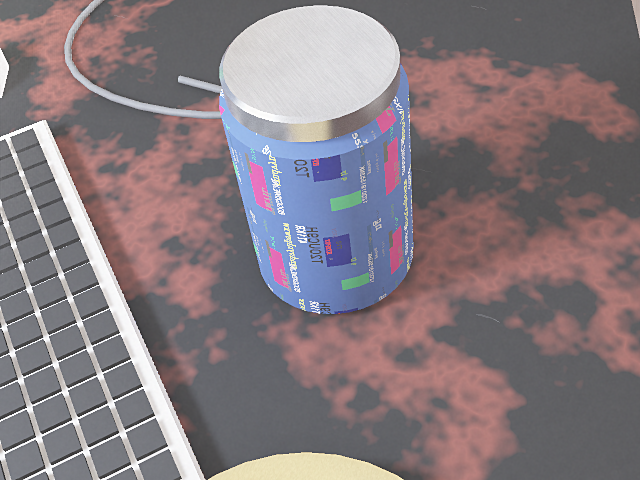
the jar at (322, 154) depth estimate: 37.5 centimeters.
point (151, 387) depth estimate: 43.9 centimeters.
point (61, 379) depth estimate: 44.8 centimeters.
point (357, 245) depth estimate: 42.5 centimeters.
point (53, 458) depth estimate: 41.6 centimeters.
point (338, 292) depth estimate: 45.2 centimeters.
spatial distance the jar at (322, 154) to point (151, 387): 15.6 centimeters.
